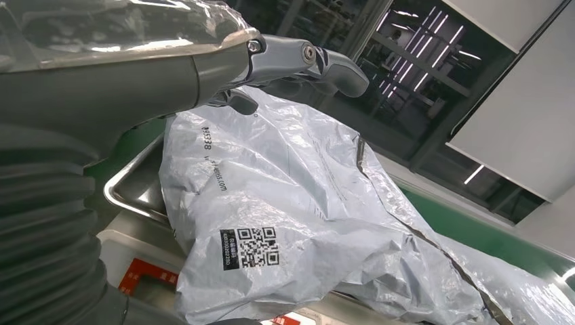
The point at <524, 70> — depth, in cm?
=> Roughly 235.5 centimetres from the viewpoint.
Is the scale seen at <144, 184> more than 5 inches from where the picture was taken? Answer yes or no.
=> Yes.
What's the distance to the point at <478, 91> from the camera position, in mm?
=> The point at <478, 91> sits about 2494 millimetres away.
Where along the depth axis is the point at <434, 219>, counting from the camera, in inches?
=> About 43.2 inches.
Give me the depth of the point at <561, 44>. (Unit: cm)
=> Its depth is about 225.0 centimetres.
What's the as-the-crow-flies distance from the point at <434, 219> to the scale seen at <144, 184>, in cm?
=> Best guess: 109.2 centimetres.
